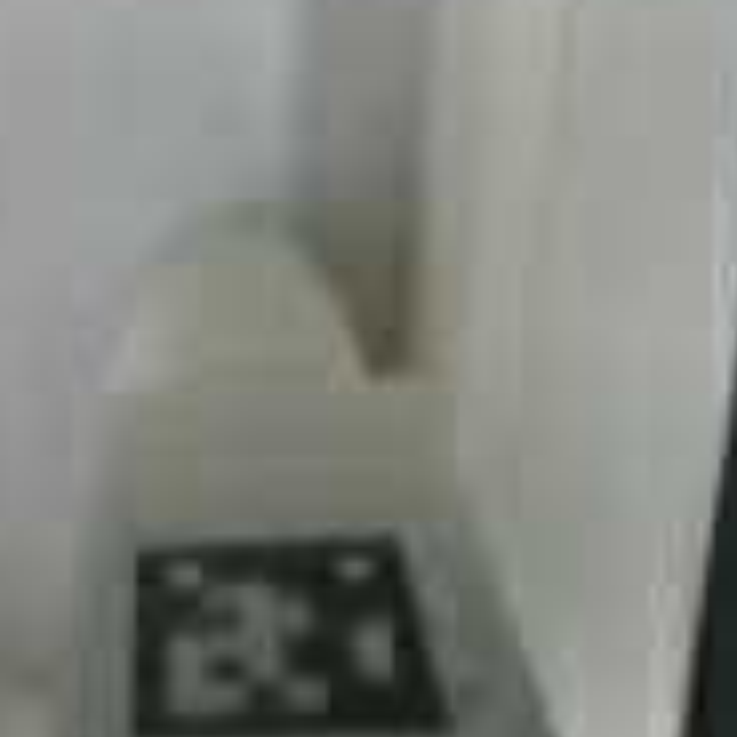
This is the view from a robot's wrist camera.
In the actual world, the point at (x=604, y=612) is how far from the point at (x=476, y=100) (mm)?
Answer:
32
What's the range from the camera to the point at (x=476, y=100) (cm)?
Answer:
12.1
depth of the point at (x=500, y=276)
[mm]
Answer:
122
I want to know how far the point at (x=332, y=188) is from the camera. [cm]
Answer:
14.4
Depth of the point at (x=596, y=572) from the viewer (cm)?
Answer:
12.8
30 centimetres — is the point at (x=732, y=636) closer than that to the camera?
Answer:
Yep.
